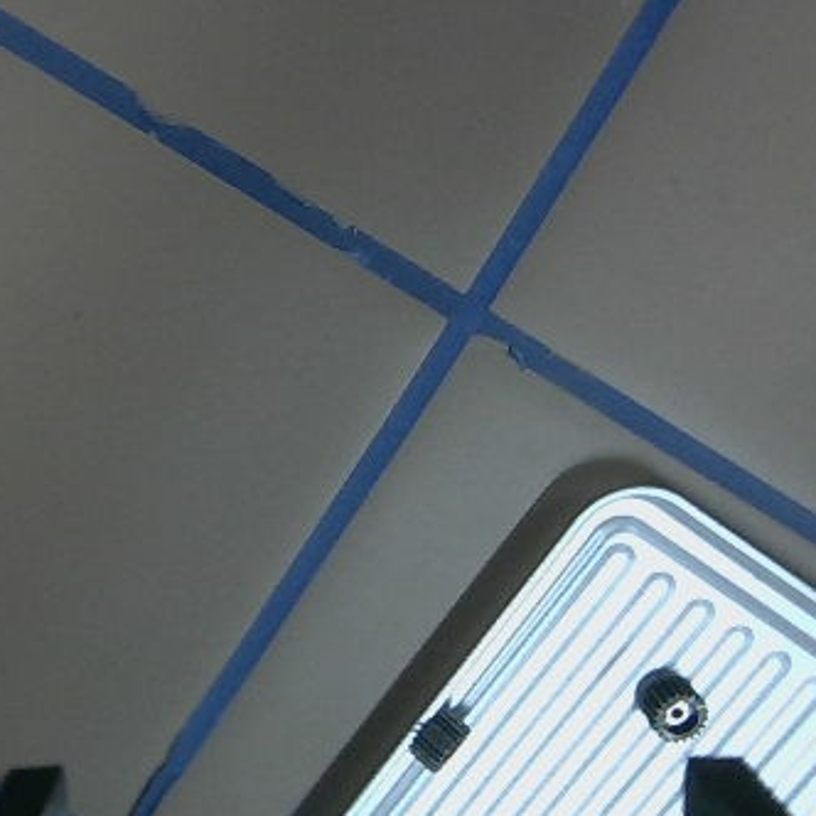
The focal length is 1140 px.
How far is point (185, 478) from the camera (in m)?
0.402
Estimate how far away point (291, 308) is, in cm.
38.9
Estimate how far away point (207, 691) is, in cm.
42.4
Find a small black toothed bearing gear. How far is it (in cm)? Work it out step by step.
Position in the image: (669, 704)
Edges: (651, 675), (692, 736)
Size in the image = sqrt((692 - 651)^2 + (736 - 675)^2) = 73 px
Real size: about 2.9 cm
Depth = focal length * real size / size in the image = 1140 * 2.9 / 73 = 45.3 cm
